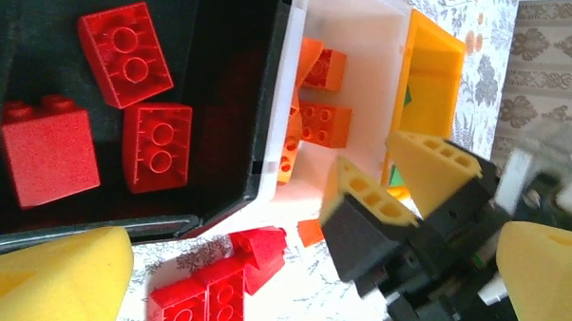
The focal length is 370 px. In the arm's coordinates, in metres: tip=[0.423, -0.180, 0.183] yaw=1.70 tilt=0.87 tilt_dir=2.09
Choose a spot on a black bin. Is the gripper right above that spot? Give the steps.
Black bin: at (242, 77)
Going straight down, the gripper lands at: (94, 140)
Offset right in the picture ≈ 0.058 m
Offset up in the picture ≈ 0.033 m
Picture right, in the arm's axes = (cos(yaw), sin(yaw)) = (cos(1.70), sin(1.70)) = (-0.129, 0.992)
Picture up, in the arm's axes = (-sin(yaw), cos(yaw)) = (-0.992, -0.129)
Move = offset right × picture right + offset up × picture up = 0.058 × (-0.129, 0.992) + 0.033 × (-0.992, -0.129) = (-0.040, 0.053) m
Goal = tip + move = (0.423, -0.180) + (-0.040, 0.053) = (0.383, -0.127) m
Length of the move = √((-0.040)² + 0.053²) = 0.066 m
Lined up (within 0.02 m)? 0.066 ≥ 0.02, so no
